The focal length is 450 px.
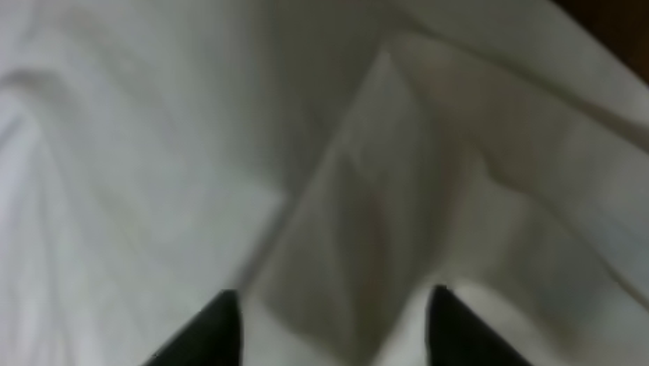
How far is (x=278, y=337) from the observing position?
5.76 inches

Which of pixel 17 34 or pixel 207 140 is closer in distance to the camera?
pixel 207 140

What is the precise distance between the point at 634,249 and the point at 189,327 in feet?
0.292

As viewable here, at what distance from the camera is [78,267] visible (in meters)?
0.182

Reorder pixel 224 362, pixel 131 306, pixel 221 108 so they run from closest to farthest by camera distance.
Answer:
pixel 224 362 < pixel 221 108 < pixel 131 306

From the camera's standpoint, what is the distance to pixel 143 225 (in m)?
0.158

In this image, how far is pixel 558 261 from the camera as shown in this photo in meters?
0.101

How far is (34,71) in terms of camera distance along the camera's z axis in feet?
0.516

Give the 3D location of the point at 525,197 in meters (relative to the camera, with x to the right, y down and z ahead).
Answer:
(0.044, 0.003, 0.100)

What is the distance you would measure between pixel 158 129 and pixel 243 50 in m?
0.041

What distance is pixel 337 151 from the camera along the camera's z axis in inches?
4.58

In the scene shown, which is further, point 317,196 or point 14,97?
point 14,97

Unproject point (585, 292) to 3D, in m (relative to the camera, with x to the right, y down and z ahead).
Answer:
(0.058, 0.024, 0.101)

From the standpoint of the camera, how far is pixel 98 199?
0.164m

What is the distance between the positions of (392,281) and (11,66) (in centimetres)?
15.3

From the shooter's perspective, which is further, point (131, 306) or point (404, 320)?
point (131, 306)

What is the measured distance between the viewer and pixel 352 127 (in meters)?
0.112

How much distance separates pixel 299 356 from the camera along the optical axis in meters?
0.145

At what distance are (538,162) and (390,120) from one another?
0.111 feet

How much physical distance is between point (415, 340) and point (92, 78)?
127mm

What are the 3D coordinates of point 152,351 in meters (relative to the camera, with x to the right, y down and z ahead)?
(-0.066, 0.065, 0.178)

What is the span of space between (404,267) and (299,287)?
3.4cm

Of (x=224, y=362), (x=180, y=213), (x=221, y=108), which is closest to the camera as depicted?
(x=224, y=362)
